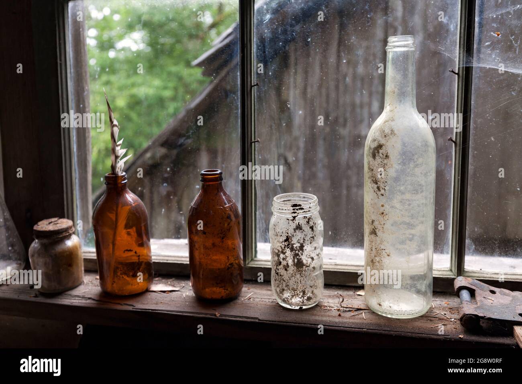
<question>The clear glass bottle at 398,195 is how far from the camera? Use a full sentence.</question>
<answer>The camera is separated from the clear glass bottle at 398,195 by 71.9 cm.</answer>
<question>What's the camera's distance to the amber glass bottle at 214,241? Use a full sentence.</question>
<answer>In this image, the depth of the amber glass bottle at 214,241 is roughly 77.6 cm.</answer>
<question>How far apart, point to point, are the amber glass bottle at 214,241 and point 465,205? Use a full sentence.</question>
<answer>The real-world distance between the amber glass bottle at 214,241 and point 465,205 is approximately 28.4 cm.</answer>
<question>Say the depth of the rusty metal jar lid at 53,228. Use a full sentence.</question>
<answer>In this image, the depth of the rusty metal jar lid at 53,228 is roughly 80.5 cm.</answer>
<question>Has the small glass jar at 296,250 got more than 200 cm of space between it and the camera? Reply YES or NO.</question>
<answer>NO</answer>
